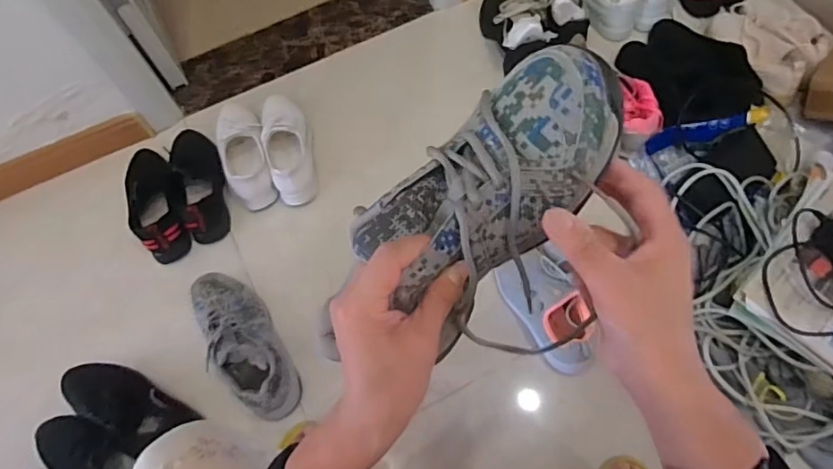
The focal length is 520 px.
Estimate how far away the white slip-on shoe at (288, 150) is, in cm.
102.5
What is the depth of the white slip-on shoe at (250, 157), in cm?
103.0
